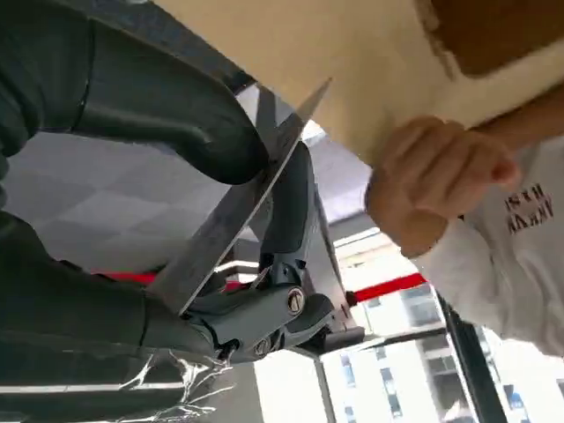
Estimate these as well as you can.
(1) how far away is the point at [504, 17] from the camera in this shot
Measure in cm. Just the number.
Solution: 20.6
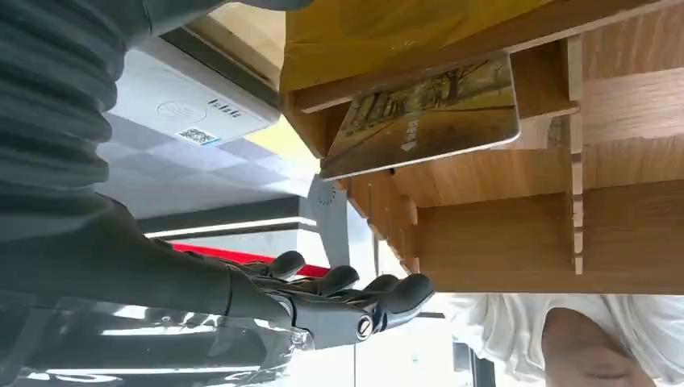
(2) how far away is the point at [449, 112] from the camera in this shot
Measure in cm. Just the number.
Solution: 9.9
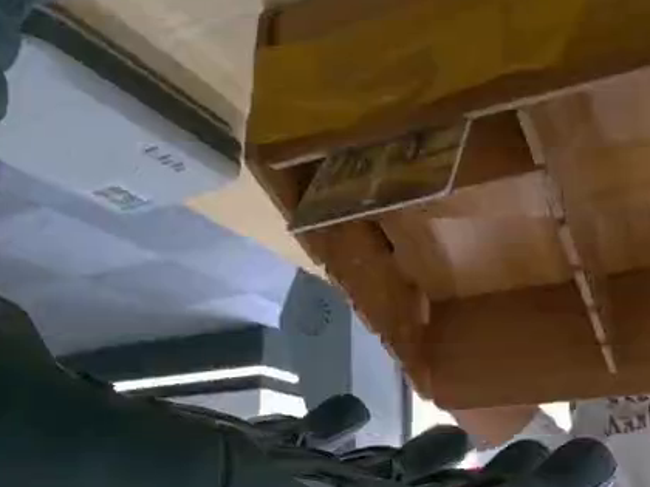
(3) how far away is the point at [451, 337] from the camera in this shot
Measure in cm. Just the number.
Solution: 35.8
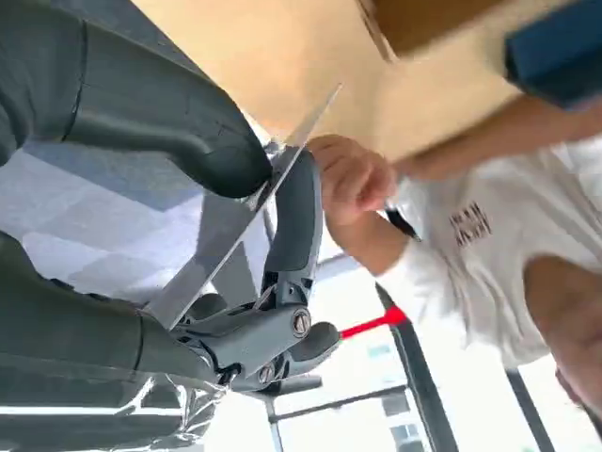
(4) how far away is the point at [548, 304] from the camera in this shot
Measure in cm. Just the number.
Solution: 64.1
